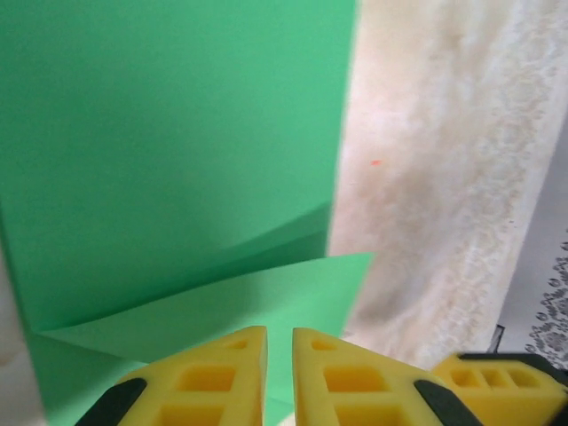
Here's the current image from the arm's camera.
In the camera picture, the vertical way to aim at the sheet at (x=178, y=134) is up.
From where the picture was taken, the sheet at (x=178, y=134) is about 3.2 in away.
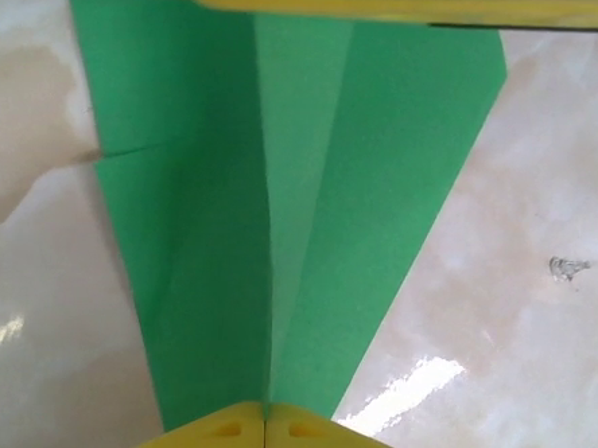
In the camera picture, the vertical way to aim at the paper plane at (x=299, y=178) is up.
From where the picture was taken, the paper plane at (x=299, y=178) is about 4.3 in away.
